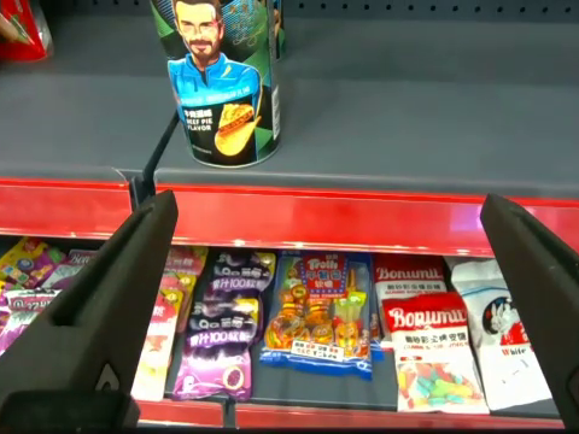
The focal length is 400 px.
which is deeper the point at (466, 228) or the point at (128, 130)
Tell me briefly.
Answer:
Looks like the point at (128, 130).
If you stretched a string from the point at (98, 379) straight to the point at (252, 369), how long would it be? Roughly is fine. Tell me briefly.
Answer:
Best guess: 523 millimeters.
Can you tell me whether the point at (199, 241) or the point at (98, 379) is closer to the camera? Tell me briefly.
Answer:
The point at (98, 379) is nearer the lens.
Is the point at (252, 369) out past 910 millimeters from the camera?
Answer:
No.
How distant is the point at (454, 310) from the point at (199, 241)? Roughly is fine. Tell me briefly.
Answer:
Approximately 457 millimeters.
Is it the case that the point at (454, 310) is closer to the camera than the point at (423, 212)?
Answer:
No.
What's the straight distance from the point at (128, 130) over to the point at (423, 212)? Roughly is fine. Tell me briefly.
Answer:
Around 217 millimeters, point to point.
